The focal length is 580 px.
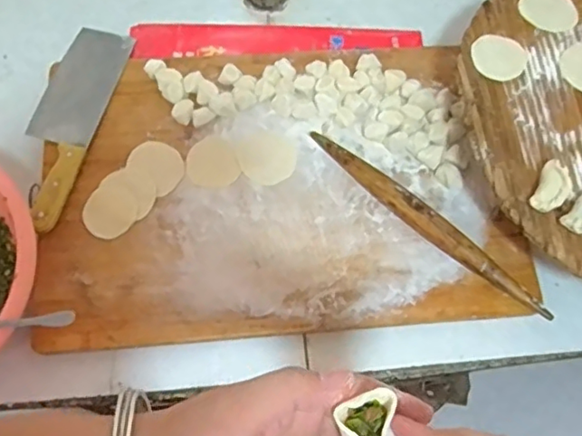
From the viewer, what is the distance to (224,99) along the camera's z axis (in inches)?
28.46

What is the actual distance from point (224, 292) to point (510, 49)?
0.431m

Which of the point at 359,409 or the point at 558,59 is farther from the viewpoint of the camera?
the point at 558,59

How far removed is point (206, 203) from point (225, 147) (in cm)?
7.6

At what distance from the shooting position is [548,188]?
0.591 m

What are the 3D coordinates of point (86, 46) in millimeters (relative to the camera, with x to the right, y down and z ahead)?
(-265, -222, 752)

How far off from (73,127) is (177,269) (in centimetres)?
21.7

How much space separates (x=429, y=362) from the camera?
66.3 centimetres

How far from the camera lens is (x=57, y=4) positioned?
78.9 cm

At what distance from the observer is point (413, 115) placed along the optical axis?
2.406ft

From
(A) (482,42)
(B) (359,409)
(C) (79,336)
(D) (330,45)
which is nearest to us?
(B) (359,409)

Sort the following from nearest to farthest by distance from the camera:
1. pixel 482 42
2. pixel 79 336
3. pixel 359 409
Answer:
1. pixel 359 409
2. pixel 79 336
3. pixel 482 42

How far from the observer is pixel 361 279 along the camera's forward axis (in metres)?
0.667

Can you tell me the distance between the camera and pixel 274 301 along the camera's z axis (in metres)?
0.648

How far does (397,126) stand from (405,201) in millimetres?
110

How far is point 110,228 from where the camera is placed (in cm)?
66.5

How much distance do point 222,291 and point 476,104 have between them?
350 millimetres

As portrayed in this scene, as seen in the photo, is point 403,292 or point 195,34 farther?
point 195,34

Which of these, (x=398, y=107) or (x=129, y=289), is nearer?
(x=129, y=289)

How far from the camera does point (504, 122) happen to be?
2.094 ft

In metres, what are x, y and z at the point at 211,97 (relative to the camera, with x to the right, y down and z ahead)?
(-0.099, -0.150, 0.721)

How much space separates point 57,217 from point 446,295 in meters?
0.445

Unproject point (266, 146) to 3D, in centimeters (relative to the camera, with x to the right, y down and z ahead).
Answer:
(-3.0, -8.7, 71.4)
